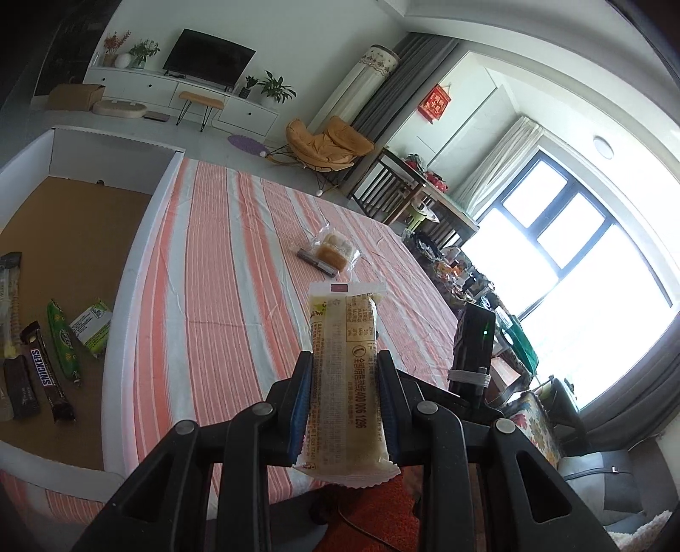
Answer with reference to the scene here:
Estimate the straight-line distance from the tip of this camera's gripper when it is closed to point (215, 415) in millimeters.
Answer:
195

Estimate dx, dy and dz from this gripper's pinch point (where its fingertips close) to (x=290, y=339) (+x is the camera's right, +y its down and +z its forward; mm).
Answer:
(-76, 34, 241)

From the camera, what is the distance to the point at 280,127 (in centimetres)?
248.0

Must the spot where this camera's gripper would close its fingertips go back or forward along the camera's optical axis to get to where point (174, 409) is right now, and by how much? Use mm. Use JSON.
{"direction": "forward", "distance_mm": 75}

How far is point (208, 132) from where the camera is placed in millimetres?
1939

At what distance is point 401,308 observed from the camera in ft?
2.097

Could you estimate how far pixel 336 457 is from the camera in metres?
0.091

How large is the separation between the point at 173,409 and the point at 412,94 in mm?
3028

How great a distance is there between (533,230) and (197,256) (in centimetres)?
372.7

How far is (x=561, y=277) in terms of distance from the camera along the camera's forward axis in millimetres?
2436

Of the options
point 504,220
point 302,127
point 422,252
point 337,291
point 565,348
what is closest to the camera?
point 337,291

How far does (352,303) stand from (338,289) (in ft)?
0.043

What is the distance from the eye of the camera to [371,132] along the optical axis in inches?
96.10

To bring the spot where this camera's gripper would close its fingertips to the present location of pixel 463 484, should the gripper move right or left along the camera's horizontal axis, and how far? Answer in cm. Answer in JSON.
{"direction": "right", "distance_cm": 2.8}

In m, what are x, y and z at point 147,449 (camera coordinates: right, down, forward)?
(-0.184, 0.148, 0.159)

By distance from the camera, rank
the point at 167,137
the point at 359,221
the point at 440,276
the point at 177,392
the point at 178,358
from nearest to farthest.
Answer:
the point at 177,392, the point at 178,358, the point at 359,221, the point at 440,276, the point at 167,137

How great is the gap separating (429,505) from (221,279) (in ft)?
1.271

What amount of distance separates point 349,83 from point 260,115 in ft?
3.384

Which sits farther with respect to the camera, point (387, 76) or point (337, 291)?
point (387, 76)

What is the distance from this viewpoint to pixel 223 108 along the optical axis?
6.029 ft

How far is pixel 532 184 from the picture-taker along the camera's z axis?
270.8 cm

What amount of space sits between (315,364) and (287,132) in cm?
230.9

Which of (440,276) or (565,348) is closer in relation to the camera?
(440,276)

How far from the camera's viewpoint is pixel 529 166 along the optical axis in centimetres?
268.7

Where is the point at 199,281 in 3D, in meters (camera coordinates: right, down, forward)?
(-0.206, -0.014, 0.334)

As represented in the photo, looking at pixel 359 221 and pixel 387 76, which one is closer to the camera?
pixel 359 221

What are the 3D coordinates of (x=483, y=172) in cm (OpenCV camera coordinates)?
(192.3, -163.4, 295.1)
